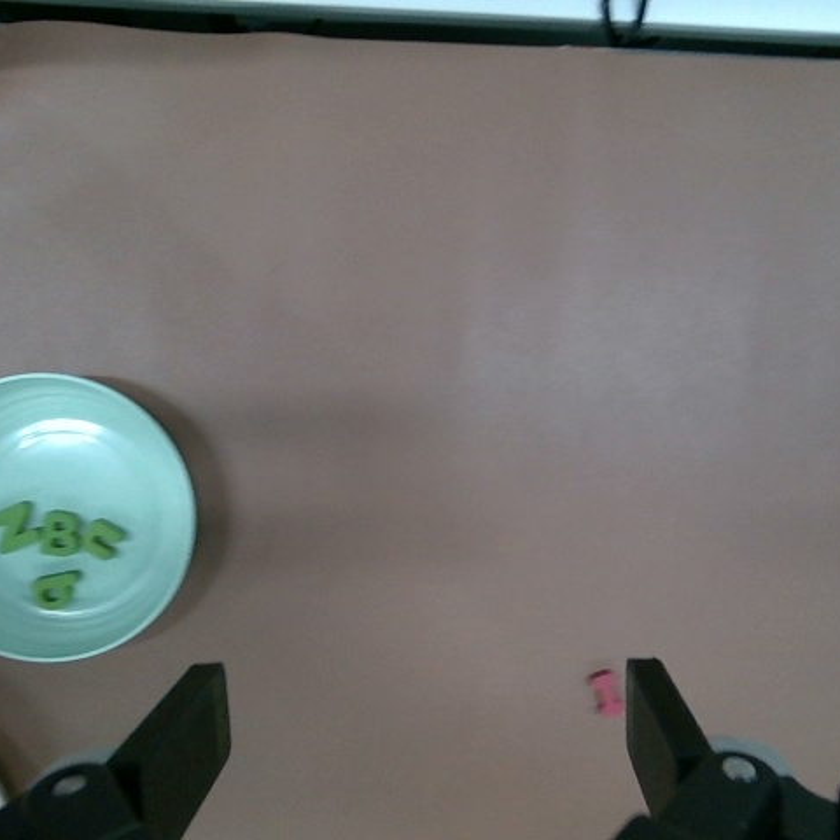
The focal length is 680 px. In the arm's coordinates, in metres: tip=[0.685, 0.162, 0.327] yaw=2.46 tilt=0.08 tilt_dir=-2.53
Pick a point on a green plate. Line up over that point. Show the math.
Green plate: pixel (41, 587)
Where the gripper would land: (445, 487)
Offset right in the picture ≈ -0.286 m
Offset up in the picture ≈ -0.065 m
Picture right, in the arm's axes = (cos(yaw), sin(yaw)) = (cos(2.46), sin(2.46)) = (-0.777, 0.630)
Picture up, in the arm's axes = (-sin(yaw), cos(yaw)) = (-0.630, -0.777)
Move = offset right × picture right + offset up × picture up = -0.286 × (-0.777, 0.630) + (-0.065) × (-0.630, -0.777) = (0.263, -0.130) m
New position = tip + move = (0.685, 0.162) + (0.263, -0.130) = (0.948, 0.032) m
Length of the move = √(0.263² + (-0.130)²) = 0.293 m
Lined up already (within 0.02 m)? 0.293 ≥ 0.02, so no
